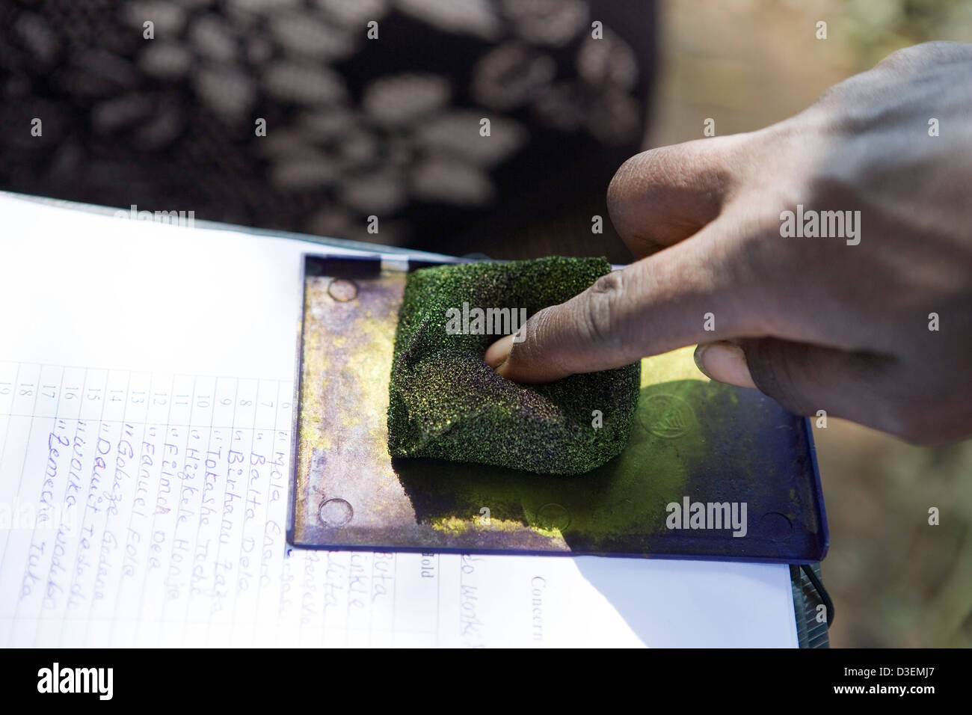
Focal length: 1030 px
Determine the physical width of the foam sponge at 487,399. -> Roughly 6.0 cm.
